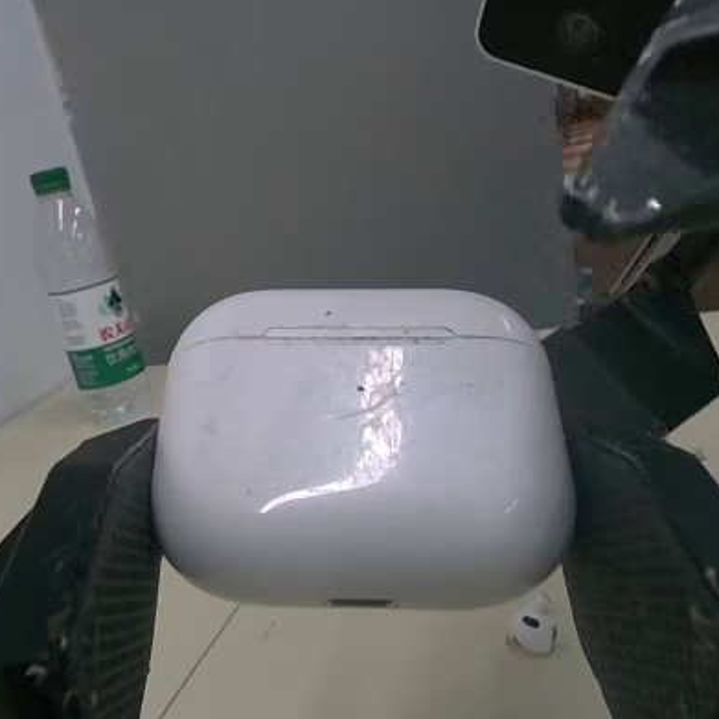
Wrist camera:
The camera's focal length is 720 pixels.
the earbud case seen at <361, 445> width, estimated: 5 centimetres
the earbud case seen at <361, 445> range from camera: 8 centimetres
